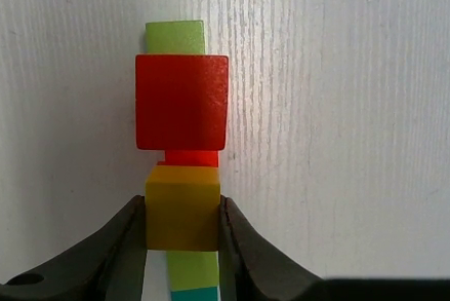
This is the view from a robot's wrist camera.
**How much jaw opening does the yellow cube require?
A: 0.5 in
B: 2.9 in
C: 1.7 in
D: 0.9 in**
D

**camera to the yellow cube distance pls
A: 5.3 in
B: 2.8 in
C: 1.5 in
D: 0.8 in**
A

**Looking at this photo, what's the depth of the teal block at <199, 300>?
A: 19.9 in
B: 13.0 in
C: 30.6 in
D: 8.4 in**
D

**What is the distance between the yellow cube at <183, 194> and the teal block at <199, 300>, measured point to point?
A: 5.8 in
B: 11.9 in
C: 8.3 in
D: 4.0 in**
D

